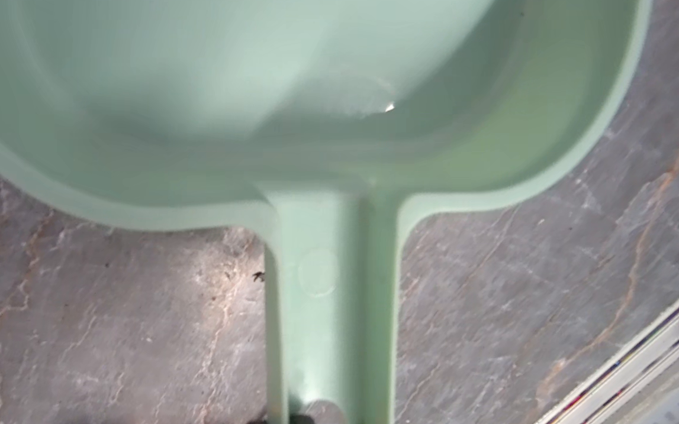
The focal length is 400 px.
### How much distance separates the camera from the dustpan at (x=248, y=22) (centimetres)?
9.4 cm from the camera.

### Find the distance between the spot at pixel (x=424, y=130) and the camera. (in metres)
I'd say 0.118 m.

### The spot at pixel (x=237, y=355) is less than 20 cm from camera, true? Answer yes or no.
Yes.

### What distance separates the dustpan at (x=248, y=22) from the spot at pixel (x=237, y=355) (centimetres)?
About 10.5 cm, straight-line.

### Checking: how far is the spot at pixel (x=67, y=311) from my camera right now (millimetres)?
109 mm, roughly.

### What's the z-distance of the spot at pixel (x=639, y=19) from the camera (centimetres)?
9.8 cm.

